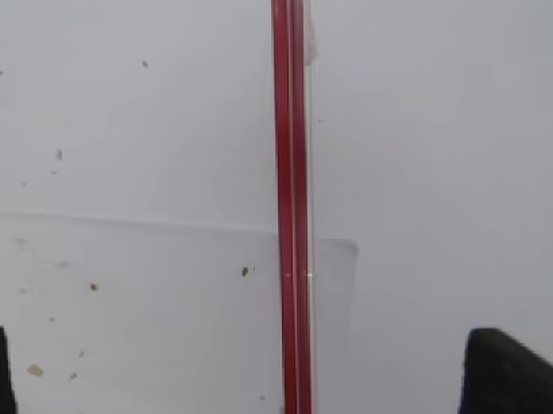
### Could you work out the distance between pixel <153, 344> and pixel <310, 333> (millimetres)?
~60 millimetres

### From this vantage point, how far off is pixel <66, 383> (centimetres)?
~25.6 centimetres

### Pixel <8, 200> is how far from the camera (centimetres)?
~23.9 centimetres

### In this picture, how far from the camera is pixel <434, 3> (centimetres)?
~22.2 centimetres

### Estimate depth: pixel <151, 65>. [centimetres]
~22.8 centimetres

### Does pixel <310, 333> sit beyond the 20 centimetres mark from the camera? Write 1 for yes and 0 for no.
1

